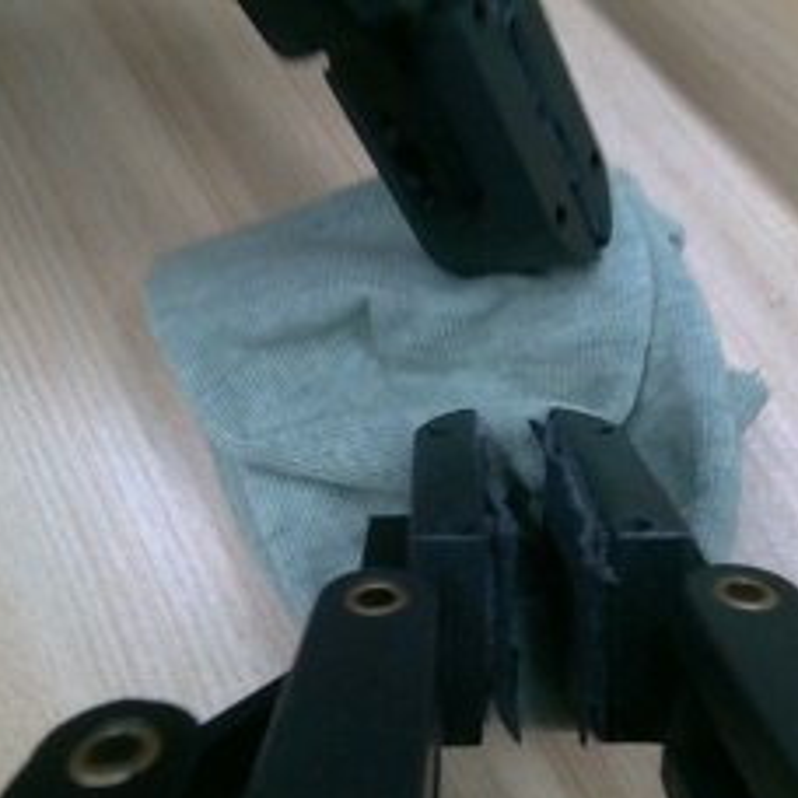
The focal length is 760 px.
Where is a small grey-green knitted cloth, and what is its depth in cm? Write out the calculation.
Position in the image: (330, 341)
Edge pixels: (202, 416), (719, 347)
Span in pixels = √((719 − 202)² + (416 − 347)²) = 522 px
Real span ≈ 7.0 cm
Distance from the camera = focal length × real span / span in pixels = 760 × 7.0 / 522 = 10.2 cm
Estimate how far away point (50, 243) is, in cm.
14.8
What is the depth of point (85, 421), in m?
0.134
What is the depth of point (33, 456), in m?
0.132
